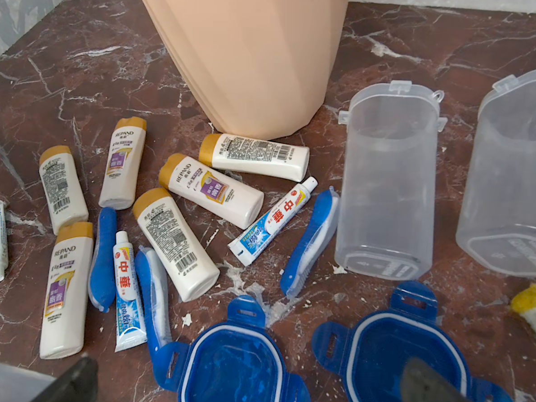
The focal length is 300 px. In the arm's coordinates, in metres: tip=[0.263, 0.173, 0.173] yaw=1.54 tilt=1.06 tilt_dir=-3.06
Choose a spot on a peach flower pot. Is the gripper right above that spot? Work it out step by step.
Peach flower pot: at (244, 42)
Where the gripper would land: (288, 397)
Gap right in the image ≈ -0.010 m
Gap up in the image ≈ 0.216 m
Image right, in the arm's axes = (cos(yaw), sin(yaw)) = (cos(1.54), sin(1.54)) = (0.031, 1.000)
Image up, in the arm's axes = (-sin(yaw), cos(yaw)) = (-1.000, 0.031)
Move = gap right · image right + gap up · image up = -0.010 · (0.031, 1.000) + 0.216 · (-1.000, 0.031) = (-0.216, -0.003) m
Goal = tip + move = (0.263, 0.173) + (-0.216, -0.003) = (0.047, 0.170) m
Length of the move = √((-0.216)² + (-0.003)²) = 0.216 m
Lined up (within 0.02 m)? 0.216 ≥ 0.02, so no
